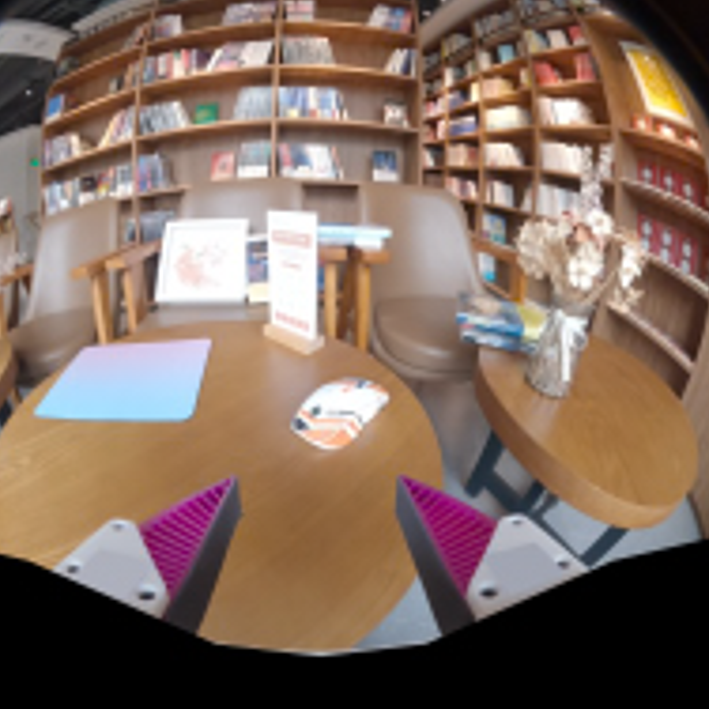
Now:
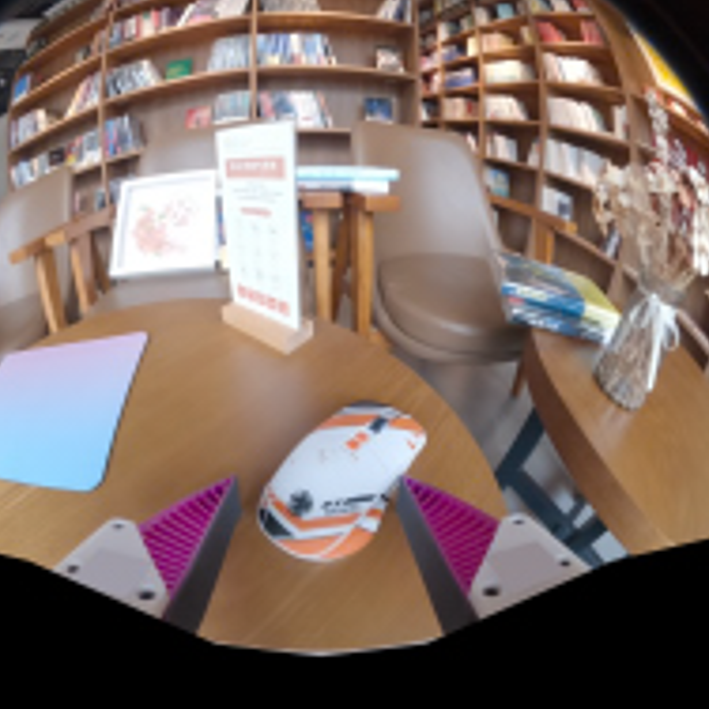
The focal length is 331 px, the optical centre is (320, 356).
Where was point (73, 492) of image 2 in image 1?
[170, 422]
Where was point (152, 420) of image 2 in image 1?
[223, 385]
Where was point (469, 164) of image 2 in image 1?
[457, 217]
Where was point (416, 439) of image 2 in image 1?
[380, 394]
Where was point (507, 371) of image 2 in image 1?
hidden
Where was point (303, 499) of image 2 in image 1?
[317, 409]
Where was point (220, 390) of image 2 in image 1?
[266, 372]
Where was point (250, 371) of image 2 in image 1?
[284, 363]
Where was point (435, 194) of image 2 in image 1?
[426, 245]
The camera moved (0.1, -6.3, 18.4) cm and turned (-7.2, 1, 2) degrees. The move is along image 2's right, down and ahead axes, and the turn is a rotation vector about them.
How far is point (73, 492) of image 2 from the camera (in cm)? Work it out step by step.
Same point in image 1: (170, 422)
Lens distortion: too large to triangulate
Depth ≈ 17.6 cm
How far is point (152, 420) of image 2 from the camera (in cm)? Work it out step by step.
Same point in image 1: (223, 385)
Lens distortion: too large to triangulate
Depth ≈ 24.3 cm
